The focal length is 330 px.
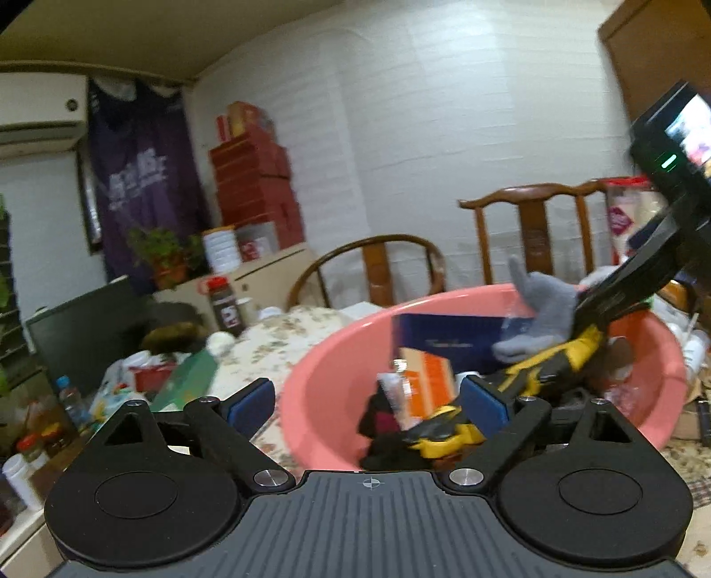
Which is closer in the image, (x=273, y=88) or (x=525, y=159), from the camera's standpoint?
(x=525, y=159)

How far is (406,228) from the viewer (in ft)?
5.032

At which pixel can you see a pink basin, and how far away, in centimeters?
(320, 378), 32.6 centimeters

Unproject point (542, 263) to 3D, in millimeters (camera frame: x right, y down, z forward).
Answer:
(602, -127, 1040)

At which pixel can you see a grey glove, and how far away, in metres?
[542, 316], 0.309 metres

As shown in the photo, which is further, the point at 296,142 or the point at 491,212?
the point at 296,142

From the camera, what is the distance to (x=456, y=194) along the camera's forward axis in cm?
140.8

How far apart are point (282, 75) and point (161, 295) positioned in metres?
1.274

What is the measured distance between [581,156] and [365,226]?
3.674ft

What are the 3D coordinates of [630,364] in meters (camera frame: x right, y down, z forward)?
(0.243, 0.060, 0.233)

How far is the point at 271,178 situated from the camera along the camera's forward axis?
4.642ft

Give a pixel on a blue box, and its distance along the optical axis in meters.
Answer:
(445, 343), 0.322 meters

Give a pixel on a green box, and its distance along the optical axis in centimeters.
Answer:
[187,383], 39.1 centimeters

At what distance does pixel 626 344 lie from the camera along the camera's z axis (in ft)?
0.799

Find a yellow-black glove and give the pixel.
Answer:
[547,369]

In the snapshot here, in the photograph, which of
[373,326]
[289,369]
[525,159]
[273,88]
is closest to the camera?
[373,326]

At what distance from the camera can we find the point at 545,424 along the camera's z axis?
0.082m

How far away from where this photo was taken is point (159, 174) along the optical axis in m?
1.337

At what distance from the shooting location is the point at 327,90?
4.660 feet

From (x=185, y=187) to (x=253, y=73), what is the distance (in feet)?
2.437

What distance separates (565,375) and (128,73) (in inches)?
80.56

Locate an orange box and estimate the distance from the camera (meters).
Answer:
[427, 387], 0.260 meters

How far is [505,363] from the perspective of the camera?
31.0 cm
